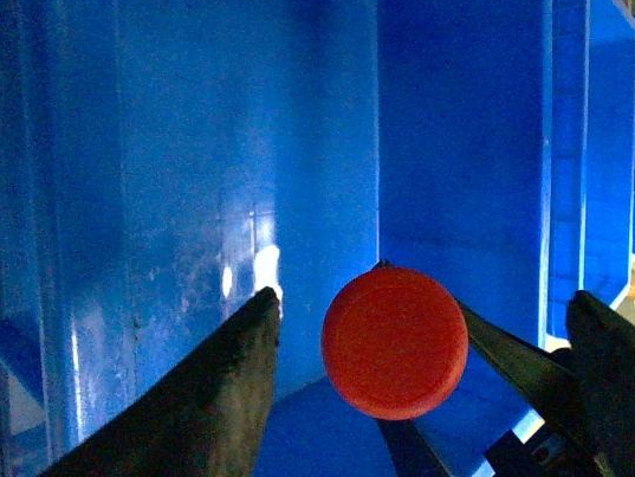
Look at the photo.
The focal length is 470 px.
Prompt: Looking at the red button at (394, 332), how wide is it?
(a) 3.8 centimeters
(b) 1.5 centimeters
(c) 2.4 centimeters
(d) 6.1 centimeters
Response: a

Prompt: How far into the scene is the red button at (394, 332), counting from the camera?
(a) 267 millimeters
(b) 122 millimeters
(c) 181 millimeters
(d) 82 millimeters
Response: b

